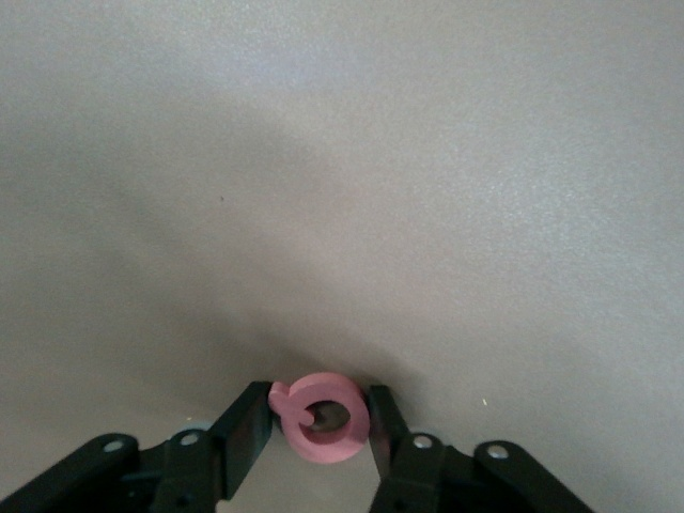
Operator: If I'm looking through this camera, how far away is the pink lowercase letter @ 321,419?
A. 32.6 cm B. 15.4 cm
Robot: B
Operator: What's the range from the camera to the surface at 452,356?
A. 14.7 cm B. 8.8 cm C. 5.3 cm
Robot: A
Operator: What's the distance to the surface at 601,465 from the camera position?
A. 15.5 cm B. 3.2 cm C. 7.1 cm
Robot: A
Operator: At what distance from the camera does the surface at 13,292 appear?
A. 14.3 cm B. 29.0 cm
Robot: A
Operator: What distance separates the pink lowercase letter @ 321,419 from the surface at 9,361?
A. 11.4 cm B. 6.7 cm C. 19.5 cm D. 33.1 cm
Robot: A
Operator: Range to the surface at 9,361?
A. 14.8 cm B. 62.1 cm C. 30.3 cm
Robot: A
